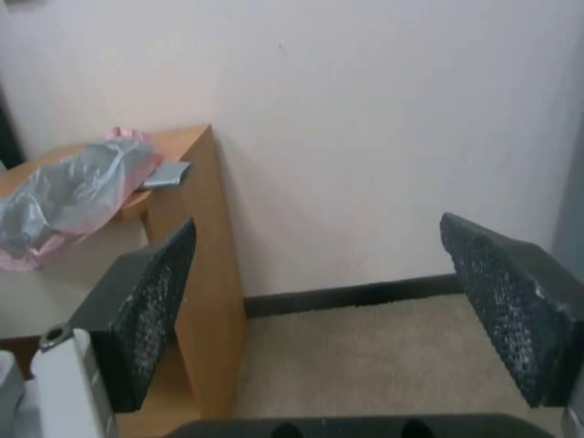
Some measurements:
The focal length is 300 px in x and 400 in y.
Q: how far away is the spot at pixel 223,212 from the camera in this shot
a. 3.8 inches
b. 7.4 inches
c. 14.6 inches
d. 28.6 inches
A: d. 28.6 inches
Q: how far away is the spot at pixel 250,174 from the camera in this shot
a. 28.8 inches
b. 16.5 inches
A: a. 28.8 inches
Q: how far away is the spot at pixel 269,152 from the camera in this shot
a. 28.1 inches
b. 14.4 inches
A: a. 28.1 inches
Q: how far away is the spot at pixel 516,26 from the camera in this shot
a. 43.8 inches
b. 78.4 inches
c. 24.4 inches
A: c. 24.4 inches
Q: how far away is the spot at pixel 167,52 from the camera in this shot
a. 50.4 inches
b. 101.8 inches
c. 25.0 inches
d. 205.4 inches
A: c. 25.0 inches
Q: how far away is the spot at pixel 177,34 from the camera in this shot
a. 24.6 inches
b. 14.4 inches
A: a. 24.6 inches
